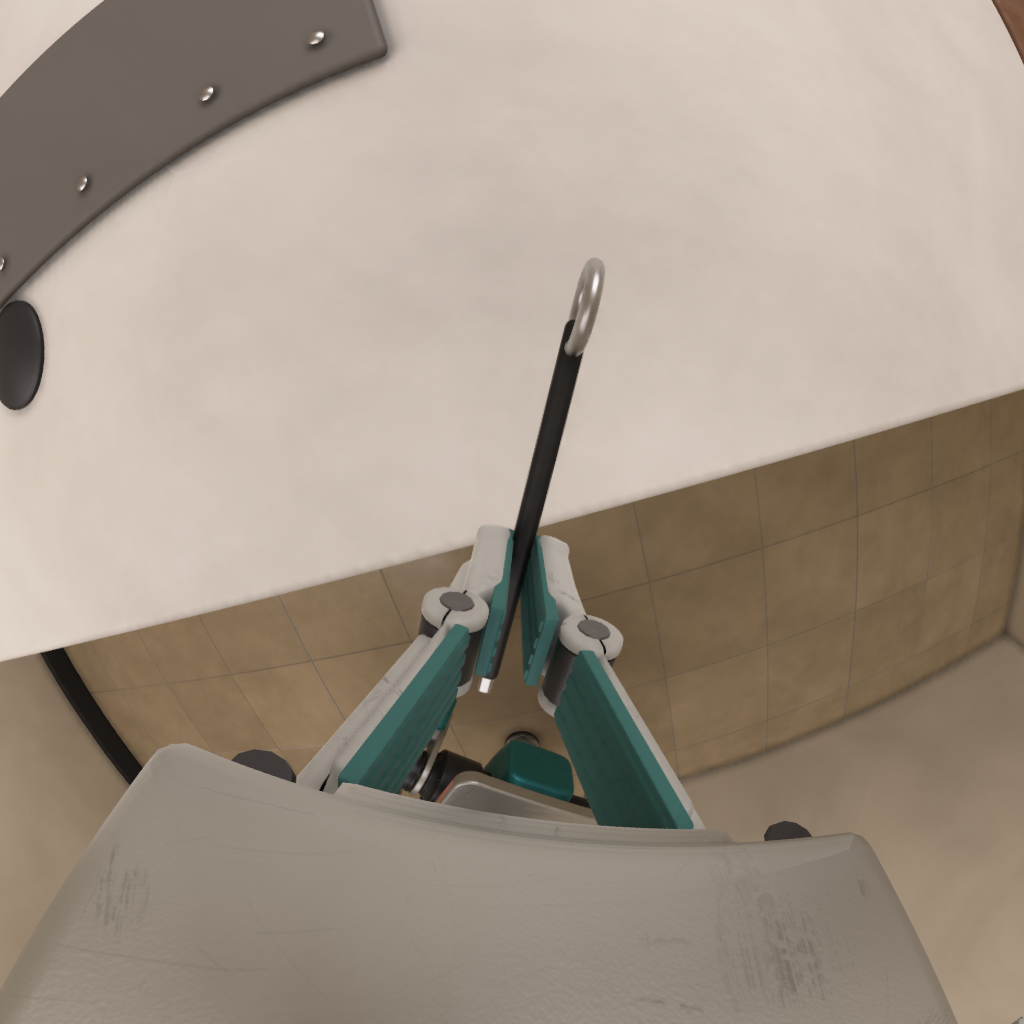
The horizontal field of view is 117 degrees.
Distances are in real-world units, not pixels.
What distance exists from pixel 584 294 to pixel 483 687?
15.4 centimetres

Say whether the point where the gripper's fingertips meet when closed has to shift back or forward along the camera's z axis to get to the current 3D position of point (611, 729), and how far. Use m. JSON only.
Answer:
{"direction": "back", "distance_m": 0.076}

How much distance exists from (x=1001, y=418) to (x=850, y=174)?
1486mm

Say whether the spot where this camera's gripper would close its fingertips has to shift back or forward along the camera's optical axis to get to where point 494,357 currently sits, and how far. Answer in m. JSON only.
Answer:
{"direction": "forward", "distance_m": 0.103}

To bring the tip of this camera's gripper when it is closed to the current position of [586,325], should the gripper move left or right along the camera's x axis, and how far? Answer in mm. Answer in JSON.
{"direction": "right", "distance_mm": 20}

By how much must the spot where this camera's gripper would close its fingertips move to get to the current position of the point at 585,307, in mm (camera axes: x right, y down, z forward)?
(19, -82, -37)

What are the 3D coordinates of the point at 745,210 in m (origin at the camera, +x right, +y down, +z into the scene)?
(0.141, -0.182, 0.241)

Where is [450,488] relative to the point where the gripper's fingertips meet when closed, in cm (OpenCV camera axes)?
(-3.9, -3.8, 12.7)

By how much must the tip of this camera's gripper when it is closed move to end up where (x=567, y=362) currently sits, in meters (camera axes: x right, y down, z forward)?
(0.016, -0.072, -0.015)

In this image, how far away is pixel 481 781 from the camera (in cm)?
64.2

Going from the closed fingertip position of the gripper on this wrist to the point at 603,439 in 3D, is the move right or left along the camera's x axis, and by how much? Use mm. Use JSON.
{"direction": "right", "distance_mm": 52}

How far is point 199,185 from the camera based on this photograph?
23.3cm

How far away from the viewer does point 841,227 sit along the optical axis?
0.24 m

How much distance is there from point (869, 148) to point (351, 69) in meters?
0.35

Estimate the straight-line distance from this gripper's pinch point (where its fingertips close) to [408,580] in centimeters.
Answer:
101.7

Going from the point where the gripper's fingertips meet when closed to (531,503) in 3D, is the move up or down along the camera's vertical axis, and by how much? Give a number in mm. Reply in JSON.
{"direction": "up", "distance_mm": 26}

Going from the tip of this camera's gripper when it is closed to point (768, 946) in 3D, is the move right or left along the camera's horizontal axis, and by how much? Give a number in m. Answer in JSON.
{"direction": "right", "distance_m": 0.025}

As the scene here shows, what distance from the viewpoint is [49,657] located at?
119.4cm

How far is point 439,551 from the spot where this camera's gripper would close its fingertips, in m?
0.15

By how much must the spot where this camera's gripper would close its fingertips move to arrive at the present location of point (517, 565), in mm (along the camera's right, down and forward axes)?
(0, -4, 8)
